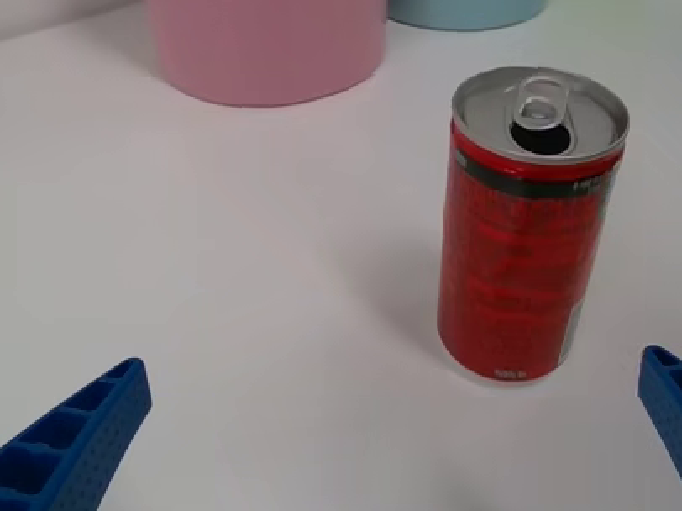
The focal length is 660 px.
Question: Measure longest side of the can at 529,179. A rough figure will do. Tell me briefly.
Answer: Around 11 centimetres long.

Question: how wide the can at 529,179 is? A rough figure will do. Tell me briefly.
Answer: roughly 5 centimetres

